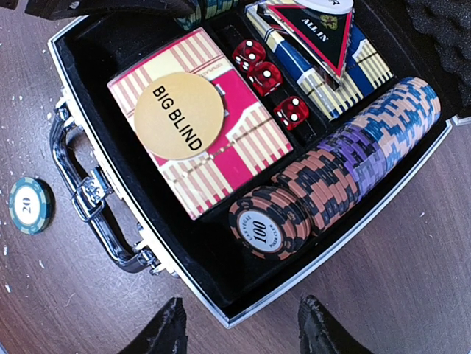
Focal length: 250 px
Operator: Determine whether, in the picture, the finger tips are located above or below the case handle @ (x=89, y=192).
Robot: below
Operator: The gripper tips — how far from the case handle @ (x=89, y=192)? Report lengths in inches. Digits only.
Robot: 3.9
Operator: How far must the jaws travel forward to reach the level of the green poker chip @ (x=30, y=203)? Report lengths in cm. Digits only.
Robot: 4.8
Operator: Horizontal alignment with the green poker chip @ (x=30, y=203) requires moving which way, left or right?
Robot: left
